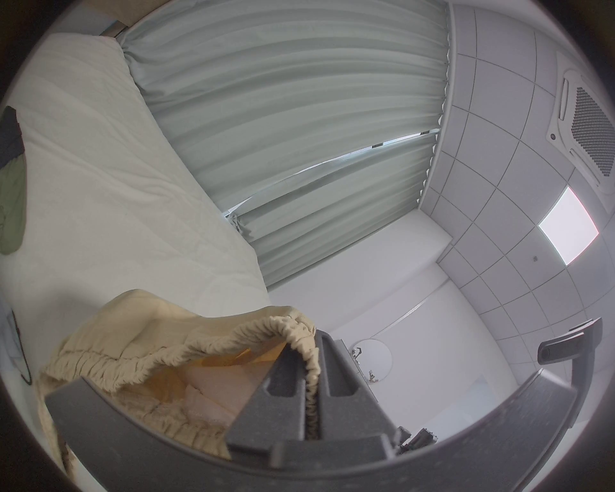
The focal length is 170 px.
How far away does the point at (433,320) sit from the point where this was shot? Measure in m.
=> 2.156
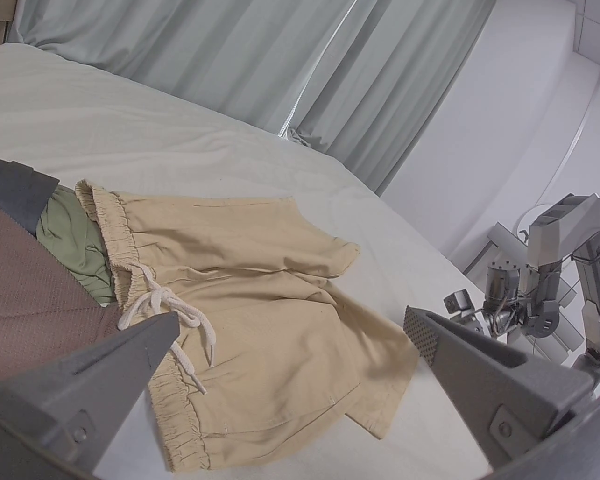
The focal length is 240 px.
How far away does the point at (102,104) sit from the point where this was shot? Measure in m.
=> 0.443
